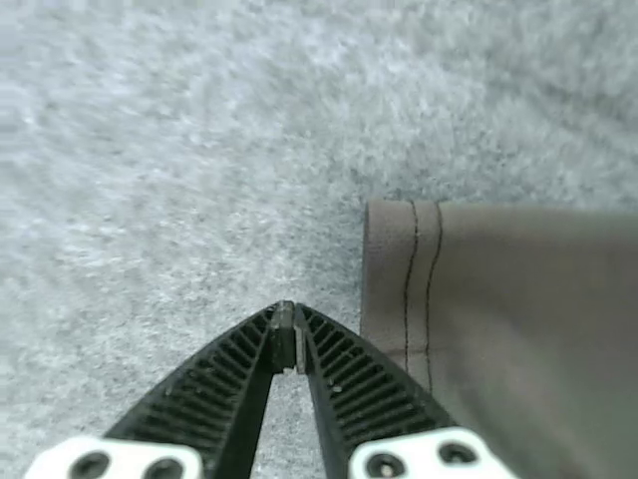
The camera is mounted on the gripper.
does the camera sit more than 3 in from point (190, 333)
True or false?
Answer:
True.
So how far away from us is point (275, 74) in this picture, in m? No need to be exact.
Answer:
~0.11 m.
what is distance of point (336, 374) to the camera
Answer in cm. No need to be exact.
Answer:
~10 cm.
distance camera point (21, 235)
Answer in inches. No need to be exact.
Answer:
~5 in.
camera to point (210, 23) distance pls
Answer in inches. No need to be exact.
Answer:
~4 in.
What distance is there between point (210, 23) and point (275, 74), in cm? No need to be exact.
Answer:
~2 cm.
